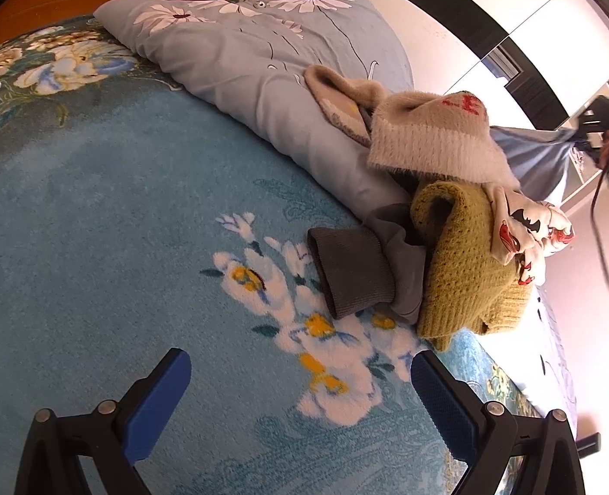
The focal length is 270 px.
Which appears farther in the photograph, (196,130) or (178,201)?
(196,130)

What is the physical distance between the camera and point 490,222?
0.746 ft

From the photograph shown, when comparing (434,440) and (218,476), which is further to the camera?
(434,440)

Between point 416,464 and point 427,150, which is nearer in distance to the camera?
point 416,464

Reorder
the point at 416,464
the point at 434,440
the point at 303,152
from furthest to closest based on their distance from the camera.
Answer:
the point at 303,152 → the point at 434,440 → the point at 416,464

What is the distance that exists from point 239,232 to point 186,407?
133 millimetres

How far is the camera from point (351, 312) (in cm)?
20.4

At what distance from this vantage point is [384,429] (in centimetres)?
16.8

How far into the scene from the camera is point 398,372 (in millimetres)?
208

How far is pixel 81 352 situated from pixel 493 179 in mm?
394

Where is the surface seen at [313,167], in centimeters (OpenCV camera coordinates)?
(1.0, -8.6, 27.7)

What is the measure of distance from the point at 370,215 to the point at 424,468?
0.794ft

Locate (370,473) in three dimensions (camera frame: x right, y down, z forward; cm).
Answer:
(5.1, 16.4, 13.9)

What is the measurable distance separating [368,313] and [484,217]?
0.492 feet

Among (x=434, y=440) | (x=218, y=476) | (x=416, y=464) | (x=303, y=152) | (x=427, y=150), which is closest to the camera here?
(x=218, y=476)

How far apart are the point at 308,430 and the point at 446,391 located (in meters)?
0.109

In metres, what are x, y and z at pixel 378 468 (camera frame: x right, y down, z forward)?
(0.059, 0.165, 0.144)

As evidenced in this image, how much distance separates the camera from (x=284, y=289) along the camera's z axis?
0.650 feet

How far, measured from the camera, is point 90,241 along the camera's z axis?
13.1cm

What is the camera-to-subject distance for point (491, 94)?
1004 mm

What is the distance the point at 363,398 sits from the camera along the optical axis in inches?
6.95

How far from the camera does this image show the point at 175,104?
0.814ft

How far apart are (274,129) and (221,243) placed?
0.147 m
